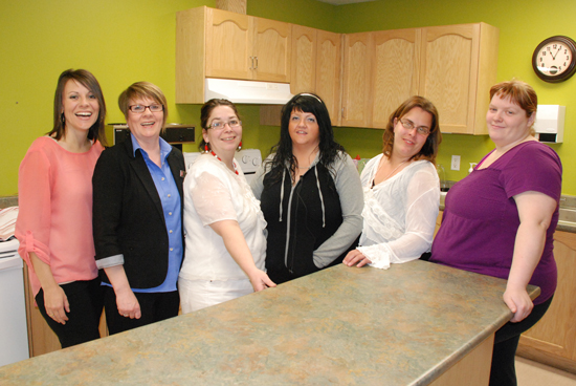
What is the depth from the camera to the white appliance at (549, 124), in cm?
311.9
